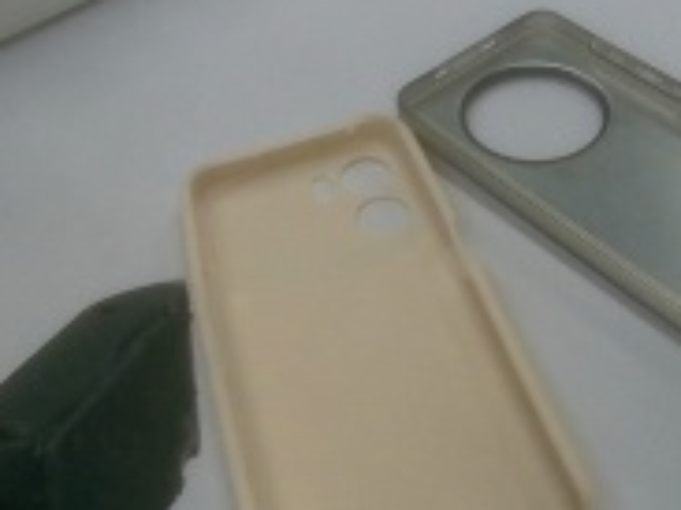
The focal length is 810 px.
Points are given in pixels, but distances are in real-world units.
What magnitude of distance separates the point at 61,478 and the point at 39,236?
234 mm

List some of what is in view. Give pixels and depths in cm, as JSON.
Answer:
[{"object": "grey case", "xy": [667, 206], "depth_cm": 24.2}, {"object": "beige case", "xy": [373, 366], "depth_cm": 22.3}]

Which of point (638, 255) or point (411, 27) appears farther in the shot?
point (411, 27)

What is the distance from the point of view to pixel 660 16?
0.999 feet

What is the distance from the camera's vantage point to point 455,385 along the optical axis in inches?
8.43

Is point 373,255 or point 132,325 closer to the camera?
point 132,325

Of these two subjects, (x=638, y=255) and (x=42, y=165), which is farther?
(x=42, y=165)

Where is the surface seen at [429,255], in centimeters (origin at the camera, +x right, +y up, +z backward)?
(2.8, 0.0, -24.6)

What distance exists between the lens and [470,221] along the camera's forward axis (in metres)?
0.255

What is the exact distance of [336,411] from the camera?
0.216 metres

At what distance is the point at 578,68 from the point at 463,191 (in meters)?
0.073

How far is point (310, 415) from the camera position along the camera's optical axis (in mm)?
217

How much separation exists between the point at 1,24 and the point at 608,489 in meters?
0.312

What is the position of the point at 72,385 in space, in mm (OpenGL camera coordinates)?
(-24, -12, -74)

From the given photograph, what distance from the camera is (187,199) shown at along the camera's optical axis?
0.898 feet

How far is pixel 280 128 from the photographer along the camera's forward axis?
0.301 metres

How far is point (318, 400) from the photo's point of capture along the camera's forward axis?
0.719ft

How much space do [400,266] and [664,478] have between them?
3.83 inches
